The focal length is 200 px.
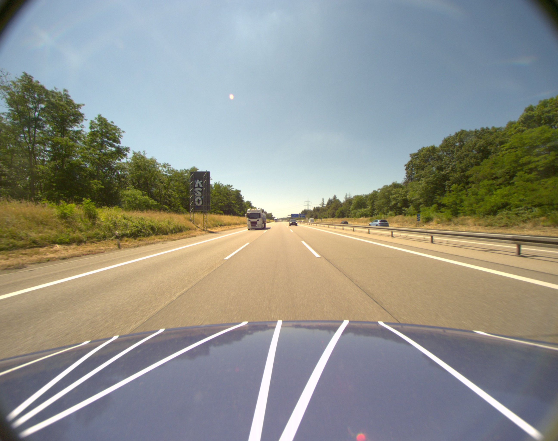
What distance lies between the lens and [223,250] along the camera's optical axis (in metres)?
11.2

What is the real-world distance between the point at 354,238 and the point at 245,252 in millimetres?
9251

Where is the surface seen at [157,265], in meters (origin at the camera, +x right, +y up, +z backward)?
(-4.88, -1.71, -7.77)

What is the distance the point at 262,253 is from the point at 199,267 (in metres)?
3.34

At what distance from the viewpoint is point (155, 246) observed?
1453 centimetres

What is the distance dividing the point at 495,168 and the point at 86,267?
55.0m

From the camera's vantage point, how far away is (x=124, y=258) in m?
9.65

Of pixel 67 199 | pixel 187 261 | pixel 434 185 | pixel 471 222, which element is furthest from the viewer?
pixel 434 185

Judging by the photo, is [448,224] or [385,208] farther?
[385,208]

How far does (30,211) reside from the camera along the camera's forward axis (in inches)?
432

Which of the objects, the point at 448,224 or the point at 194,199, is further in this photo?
the point at 448,224

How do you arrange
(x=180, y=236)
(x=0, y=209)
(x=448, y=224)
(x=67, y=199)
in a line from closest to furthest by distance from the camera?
(x=0, y=209) → (x=180, y=236) → (x=67, y=199) → (x=448, y=224)

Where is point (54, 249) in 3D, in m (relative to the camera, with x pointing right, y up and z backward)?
(-11.57, -1.38, -10.07)

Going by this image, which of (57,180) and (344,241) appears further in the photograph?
(57,180)

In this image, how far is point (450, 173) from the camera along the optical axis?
1806 inches

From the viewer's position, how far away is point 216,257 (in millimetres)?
9114

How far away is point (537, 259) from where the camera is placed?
710 cm

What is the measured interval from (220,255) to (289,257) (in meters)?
3.41

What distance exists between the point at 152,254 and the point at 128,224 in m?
7.70

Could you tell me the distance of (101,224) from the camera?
13969mm

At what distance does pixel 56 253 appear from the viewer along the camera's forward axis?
9.73 metres

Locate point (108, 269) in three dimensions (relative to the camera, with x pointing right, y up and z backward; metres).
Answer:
(-6.52, -1.76, -7.44)

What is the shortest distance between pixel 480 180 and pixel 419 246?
40.5 m
